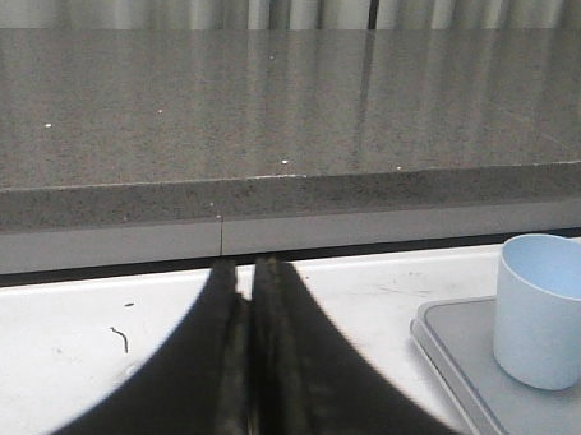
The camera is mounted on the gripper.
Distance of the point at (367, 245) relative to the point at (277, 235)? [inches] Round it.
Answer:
4 inches
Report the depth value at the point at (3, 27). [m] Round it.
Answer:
1.04 metres
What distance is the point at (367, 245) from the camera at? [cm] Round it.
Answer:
65 centimetres
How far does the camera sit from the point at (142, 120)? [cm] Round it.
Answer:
68 centimetres
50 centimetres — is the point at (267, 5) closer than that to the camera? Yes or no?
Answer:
no
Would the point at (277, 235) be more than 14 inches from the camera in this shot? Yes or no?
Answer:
yes
